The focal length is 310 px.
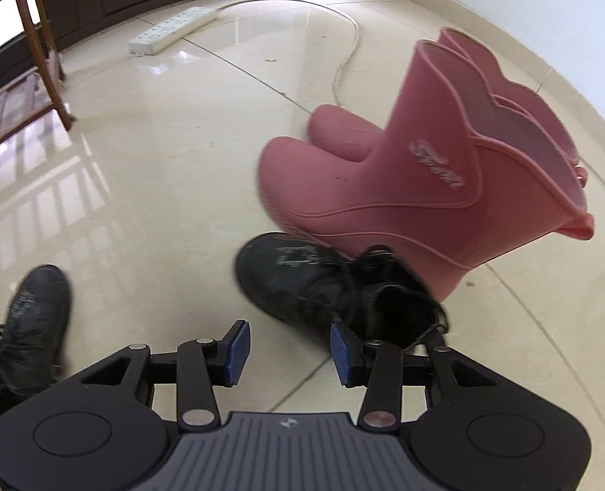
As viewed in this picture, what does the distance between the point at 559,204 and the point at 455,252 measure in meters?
0.087

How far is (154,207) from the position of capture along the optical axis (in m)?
0.297

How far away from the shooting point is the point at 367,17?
677mm

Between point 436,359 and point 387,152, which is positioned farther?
point 387,152

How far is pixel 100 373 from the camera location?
65 millimetres

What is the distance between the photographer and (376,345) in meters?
0.096

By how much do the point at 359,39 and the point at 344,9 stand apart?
0.238m

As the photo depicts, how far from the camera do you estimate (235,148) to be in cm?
35.1

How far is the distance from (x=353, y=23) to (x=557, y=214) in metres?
0.741

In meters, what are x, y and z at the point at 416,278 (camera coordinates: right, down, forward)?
(0.076, 0.022, 0.196)

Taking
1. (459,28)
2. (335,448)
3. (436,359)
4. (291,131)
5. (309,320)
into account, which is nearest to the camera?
(335,448)

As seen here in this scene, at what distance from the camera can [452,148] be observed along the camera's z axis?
0.475ft

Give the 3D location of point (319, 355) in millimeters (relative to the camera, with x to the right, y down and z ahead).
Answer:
(15, 93, 250)

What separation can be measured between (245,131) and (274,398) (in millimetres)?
306

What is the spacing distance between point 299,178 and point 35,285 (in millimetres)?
274

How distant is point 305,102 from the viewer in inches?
16.31

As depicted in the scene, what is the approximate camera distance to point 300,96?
0.421 metres

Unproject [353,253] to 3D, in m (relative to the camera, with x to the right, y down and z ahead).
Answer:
(0.042, 0.006, 0.252)

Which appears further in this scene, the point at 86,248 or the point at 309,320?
the point at 86,248

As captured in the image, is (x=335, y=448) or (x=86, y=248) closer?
(x=335, y=448)

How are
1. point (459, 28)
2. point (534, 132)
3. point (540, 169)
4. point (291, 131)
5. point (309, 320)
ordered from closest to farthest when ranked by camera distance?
point (540, 169), point (534, 132), point (309, 320), point (291, 131), point (459, 28)

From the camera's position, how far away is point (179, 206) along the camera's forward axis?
302mm

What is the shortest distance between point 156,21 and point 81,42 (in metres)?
0.205
